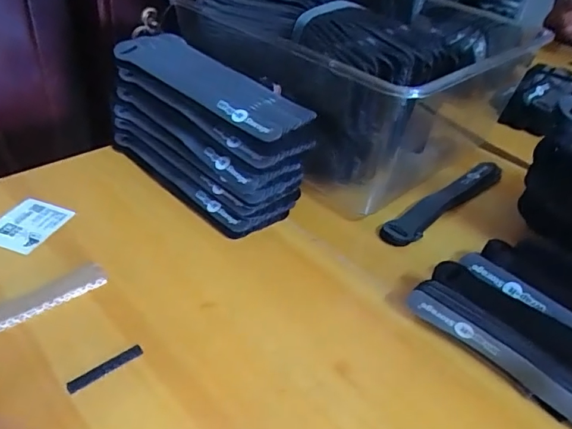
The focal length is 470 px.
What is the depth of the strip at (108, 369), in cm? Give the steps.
Opposite edges: (66, 390), (141, 348)
Real size ≈ 5.4 cm
Size in pixels = √((141 - 66)² + (390 - 348)²) = 86 px
Distance from the camera = focal length · real size / size in pixels = 470 · 5.4 / 86 = 29.5 cm
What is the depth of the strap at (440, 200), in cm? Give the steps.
Opposite edges: (384, 242), (499, 167)
Real size ≈ 13.8 cm
Size in pixels = √((499 - 384)² + (242 - 167)²) = 137 px
Distance from the camera = focal length · real size / size in pixels = 470 · 13.8 / 137 = 47.3 cm
